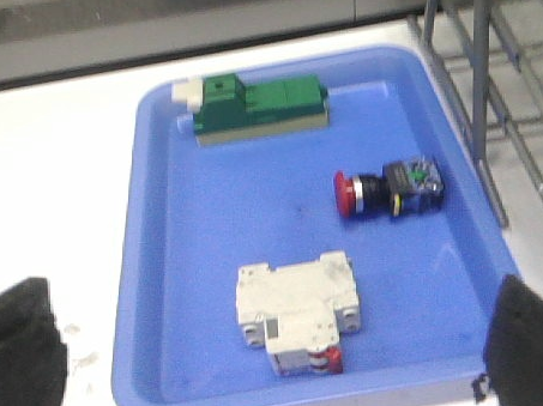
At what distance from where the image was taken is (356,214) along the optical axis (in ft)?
1.47

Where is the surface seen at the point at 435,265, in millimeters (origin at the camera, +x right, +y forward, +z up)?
(114, 409, -43)

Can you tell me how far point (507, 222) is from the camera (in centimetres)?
42.0

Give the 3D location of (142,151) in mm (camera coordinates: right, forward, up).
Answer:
(-110, 502, 44)

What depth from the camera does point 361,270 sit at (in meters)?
0.42

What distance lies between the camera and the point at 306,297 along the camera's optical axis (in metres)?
0.37

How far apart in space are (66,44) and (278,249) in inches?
13.27

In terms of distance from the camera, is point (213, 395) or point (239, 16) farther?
point (239, 16)

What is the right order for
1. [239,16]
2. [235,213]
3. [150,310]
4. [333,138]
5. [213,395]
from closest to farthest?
[213,395] < [150,310] < [235,213] < [333,138] < [239,16]

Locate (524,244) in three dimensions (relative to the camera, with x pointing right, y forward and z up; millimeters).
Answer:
(177, 412, -29)

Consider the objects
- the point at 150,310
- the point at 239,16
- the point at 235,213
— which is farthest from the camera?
the point at 239,16

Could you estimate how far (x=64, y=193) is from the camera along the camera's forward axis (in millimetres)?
522

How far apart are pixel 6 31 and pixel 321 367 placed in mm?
459

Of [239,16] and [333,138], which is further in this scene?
[239,16]

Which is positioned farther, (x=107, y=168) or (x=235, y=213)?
(x=107, y=168)

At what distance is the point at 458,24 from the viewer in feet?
1.56

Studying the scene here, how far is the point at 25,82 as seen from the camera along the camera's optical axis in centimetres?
64.3

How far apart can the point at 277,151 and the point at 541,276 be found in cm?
22.9

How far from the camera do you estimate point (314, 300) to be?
0.37m

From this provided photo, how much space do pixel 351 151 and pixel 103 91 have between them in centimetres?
27.7

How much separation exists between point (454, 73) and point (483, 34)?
0.485 ft

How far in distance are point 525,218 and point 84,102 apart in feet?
1.41

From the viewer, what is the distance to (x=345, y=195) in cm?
43.0
